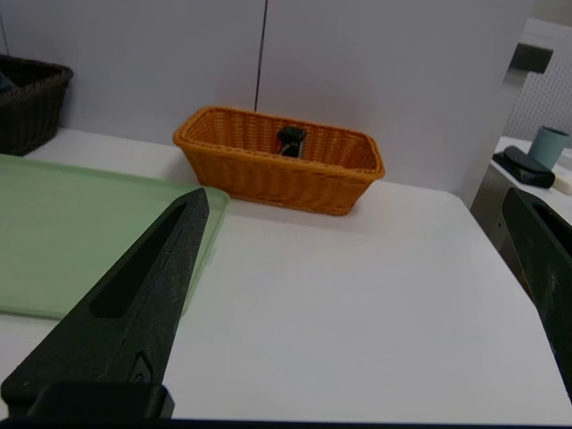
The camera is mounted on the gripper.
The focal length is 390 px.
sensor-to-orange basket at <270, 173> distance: 52.7 centimeters.
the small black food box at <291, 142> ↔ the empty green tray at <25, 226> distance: 34.8 centimeters.
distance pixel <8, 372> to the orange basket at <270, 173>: 33.9 centimeters.
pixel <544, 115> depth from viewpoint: 155.2 centimeters.
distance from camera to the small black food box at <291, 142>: 58.9 centimeters.
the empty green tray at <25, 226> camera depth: 44.7 centimeters.
